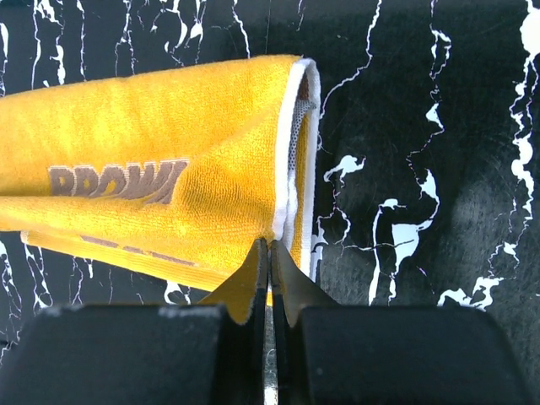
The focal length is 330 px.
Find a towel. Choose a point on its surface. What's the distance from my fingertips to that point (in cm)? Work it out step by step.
Where the fingertips would meet: pixel (269, 249), depth ≈ 14.9 cm
Towel: pixel (154, 173), depth ≈ 20.5 cm
Forward = object depth − fingertip depth = 20.5 − 14.9 = 5.6 cm
Right of the fingertips ≈ -7.2 cm
Down from the fingertips ≈ -4.0 cm
Straight-line distance = √(forward² + right² + down²) = √(5.6² + (-7.2)² + (-4.0)²) = 10.0 cm
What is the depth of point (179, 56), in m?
0.209
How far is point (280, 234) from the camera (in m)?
0.157
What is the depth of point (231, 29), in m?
0.192
